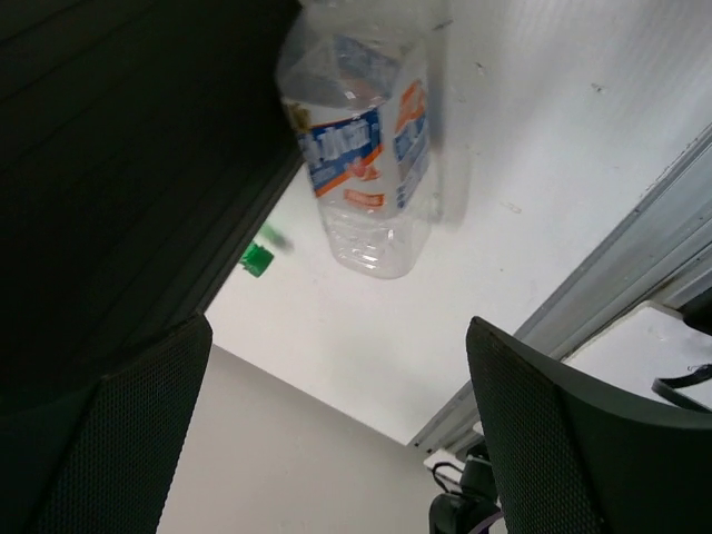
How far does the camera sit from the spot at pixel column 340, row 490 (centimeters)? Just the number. 96.4
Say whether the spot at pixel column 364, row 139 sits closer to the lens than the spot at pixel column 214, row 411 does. Yes.
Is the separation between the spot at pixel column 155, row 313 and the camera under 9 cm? No.
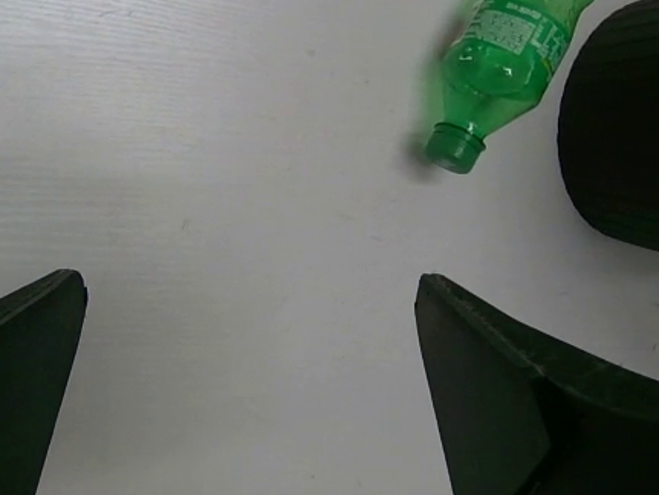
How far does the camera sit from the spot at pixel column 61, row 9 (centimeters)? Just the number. 27.0
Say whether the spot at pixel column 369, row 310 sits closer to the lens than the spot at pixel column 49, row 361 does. No.
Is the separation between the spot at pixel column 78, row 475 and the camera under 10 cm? No.
